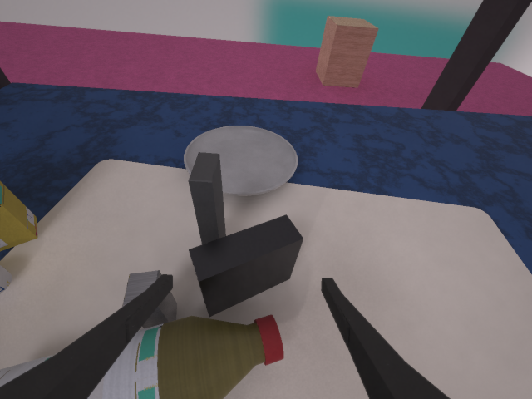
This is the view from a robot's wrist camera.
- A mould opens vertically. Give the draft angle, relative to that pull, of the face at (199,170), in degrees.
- ~90°
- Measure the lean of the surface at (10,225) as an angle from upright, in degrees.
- ~0°
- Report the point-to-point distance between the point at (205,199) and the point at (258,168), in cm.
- ~18.8cm
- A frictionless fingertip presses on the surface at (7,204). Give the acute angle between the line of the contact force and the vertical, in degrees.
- ~90°
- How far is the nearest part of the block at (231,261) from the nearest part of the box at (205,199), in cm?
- ~1.4cm
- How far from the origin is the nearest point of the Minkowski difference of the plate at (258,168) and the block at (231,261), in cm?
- ~8.1cm
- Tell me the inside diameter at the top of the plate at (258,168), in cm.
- ~15.8cm
